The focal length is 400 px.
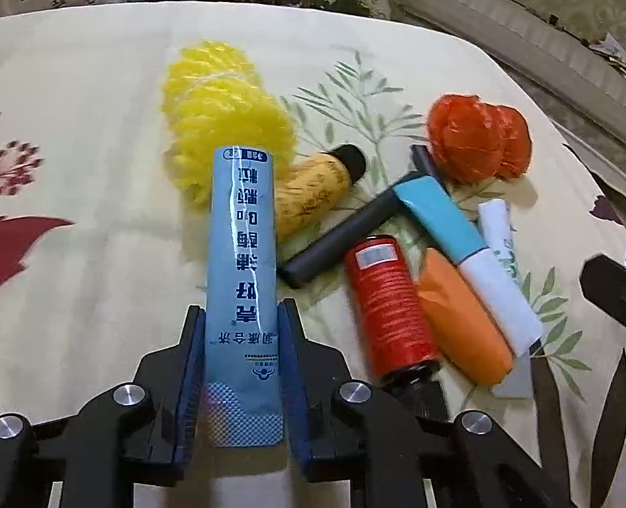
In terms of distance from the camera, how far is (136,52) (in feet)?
0.78

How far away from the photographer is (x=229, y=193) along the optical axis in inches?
4.52

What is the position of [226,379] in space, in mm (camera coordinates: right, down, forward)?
(-23, 35, 107)

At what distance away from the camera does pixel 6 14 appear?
613 mm

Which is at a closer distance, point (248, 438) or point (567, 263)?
point (248, 438)

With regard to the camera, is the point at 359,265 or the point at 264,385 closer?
the point at 264,385

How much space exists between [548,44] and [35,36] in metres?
1.62

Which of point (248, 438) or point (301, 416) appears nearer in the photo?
point (301, 416)

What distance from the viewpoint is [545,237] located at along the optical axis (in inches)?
8.13

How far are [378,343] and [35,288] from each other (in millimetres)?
126

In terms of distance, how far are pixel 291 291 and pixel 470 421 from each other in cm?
9.0

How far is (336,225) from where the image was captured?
0.18 meters

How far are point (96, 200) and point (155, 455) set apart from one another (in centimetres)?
12.8

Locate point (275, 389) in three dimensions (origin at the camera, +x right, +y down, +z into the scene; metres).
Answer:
(-0.009, 0.039, 0.110)

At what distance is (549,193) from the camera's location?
0.769ft

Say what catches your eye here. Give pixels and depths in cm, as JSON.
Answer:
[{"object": "orange tube", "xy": [465, 322], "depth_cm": 14.2}, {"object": "red-orange crumpled bag", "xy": [478, 139], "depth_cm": 18.8}, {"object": "light blue tube", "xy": [242, 263], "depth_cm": 11.2}, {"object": "blue-and-white tube", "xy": [465, 250], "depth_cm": 16.0}, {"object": "yellow bottle", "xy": [311, 198], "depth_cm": 15.6}, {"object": "red tube", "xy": [390, 309], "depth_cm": 13.3}]

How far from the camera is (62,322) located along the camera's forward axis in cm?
12.1

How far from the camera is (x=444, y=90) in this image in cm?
28.6
